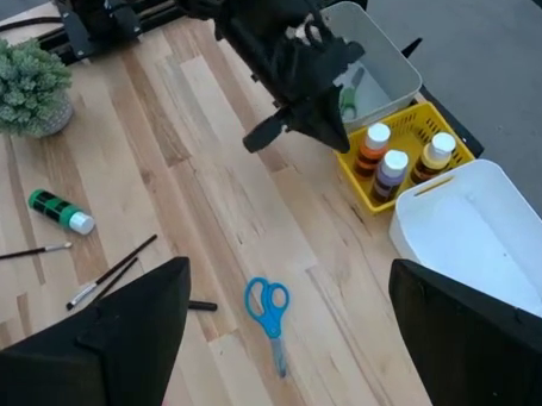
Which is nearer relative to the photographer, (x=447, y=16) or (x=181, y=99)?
(x=181, y=99)

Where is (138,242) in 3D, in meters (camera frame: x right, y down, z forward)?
(-0.188, 0.056, 0.541)

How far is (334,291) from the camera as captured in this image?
0.501 metres

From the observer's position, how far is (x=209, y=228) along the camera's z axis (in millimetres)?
544

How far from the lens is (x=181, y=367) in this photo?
47.2 centimetres

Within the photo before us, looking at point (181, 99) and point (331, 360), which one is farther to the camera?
point (181, 99)

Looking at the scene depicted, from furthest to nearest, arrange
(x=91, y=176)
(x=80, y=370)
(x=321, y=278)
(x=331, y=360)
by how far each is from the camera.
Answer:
(x=91, y=176) > (x=321, y=278) > (x=331, y=360) > (x=80, y=370)

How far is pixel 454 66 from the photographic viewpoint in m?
1.710

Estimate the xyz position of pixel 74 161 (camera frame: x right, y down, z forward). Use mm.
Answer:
(-313, -66, 601)

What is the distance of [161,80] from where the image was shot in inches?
25.87

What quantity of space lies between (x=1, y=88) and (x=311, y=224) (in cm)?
46.2

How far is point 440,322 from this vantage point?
8.4 centimetres

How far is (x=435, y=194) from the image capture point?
51.2 centimetres

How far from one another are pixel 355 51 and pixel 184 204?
0.307 metres

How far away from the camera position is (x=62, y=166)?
1.964 feet

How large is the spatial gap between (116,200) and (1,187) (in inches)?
7.66

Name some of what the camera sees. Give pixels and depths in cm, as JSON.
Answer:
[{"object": "yellow tray", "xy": [366, 200], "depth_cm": 48.7}]

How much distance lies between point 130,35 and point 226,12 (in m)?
0.346
